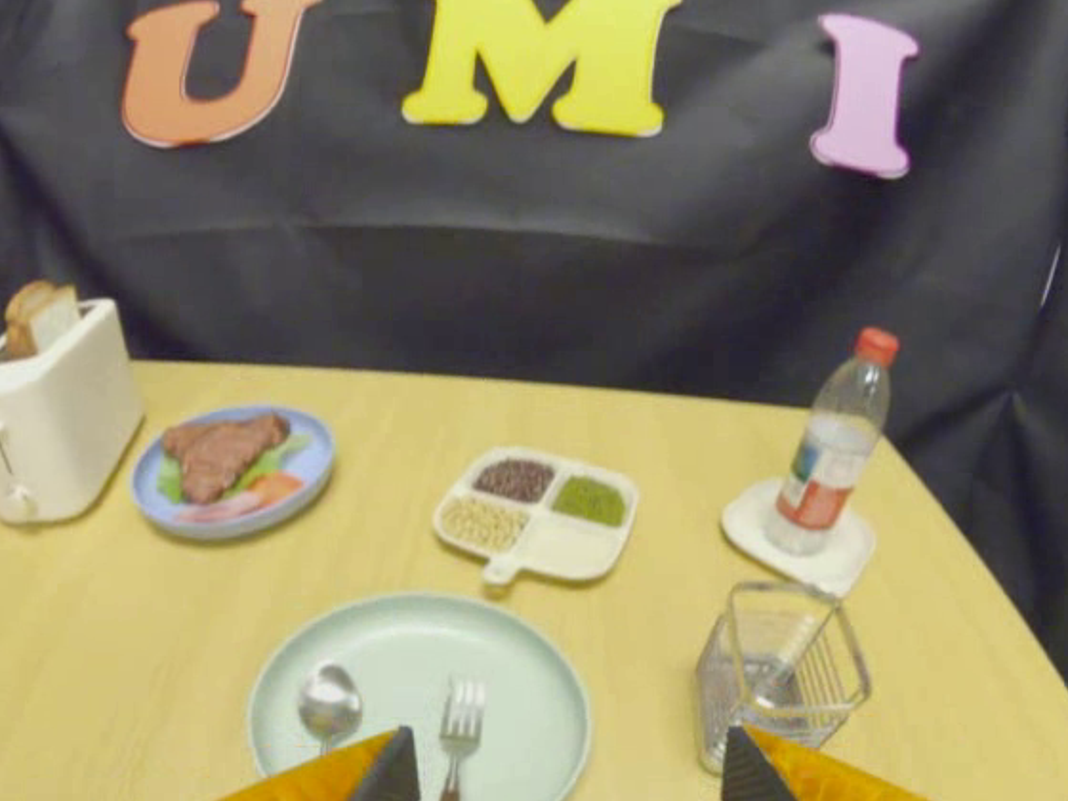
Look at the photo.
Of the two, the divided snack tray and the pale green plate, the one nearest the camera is the pale green plate.
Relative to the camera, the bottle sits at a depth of 46 cm.
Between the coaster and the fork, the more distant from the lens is the coaster.
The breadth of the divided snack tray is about 16 cm.
